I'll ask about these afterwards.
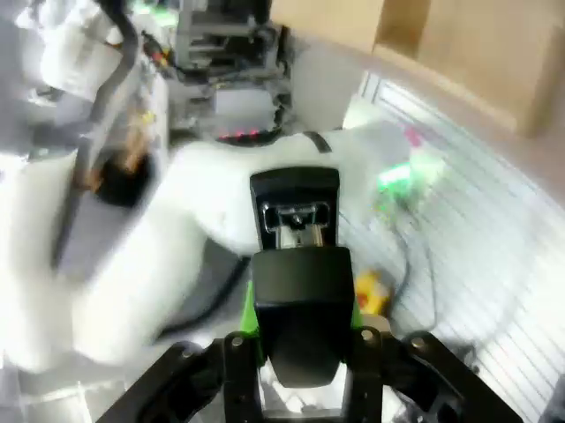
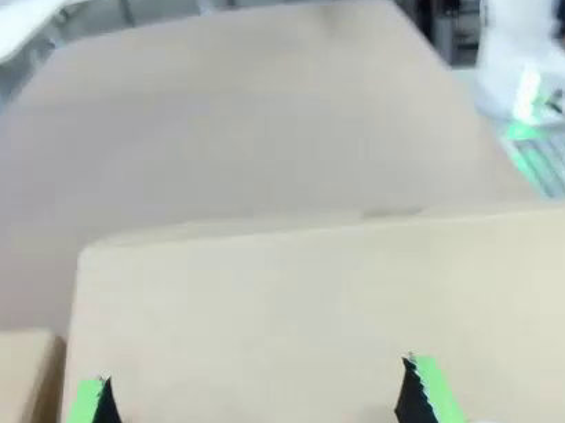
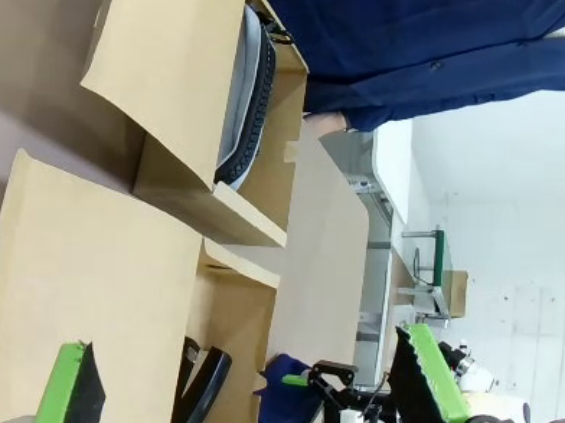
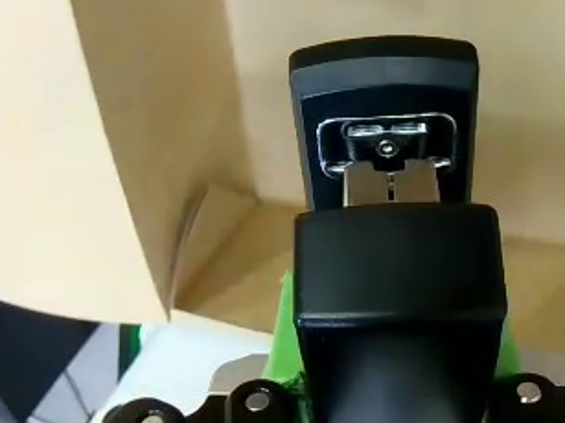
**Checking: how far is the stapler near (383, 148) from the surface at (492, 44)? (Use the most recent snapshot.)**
~114 mm

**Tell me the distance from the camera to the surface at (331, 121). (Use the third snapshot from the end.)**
~495 mm

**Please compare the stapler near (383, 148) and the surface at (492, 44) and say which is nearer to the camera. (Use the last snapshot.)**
the stapler near (383, 148)

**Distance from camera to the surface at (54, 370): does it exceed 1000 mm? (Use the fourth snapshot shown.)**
yes

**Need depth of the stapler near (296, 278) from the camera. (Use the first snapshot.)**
~96 mm

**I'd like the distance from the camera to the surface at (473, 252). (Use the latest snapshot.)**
~99 mm

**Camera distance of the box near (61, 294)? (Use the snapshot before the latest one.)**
~281 mm

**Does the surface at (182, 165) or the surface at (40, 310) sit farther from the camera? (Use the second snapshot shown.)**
the surface at (182, 165)

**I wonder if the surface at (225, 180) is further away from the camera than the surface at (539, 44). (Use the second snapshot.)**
no

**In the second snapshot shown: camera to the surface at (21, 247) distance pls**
~389 mm

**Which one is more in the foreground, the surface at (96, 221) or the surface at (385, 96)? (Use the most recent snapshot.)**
the surface at (385, 96)

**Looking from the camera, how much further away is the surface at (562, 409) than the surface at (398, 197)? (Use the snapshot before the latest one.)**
~1136 mm

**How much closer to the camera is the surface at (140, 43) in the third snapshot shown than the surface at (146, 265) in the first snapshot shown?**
62 mm

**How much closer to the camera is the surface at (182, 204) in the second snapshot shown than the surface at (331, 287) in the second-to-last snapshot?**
621 mm

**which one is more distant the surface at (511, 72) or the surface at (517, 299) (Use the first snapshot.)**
the surface at (517, 299)

